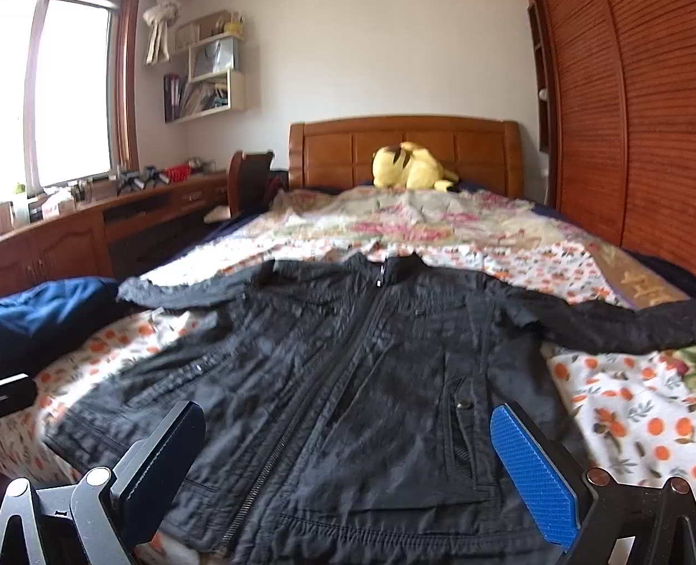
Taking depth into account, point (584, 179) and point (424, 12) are 1.25 m apart.
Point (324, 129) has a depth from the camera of 1.81 m.
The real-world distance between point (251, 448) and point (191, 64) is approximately 2.24 m.
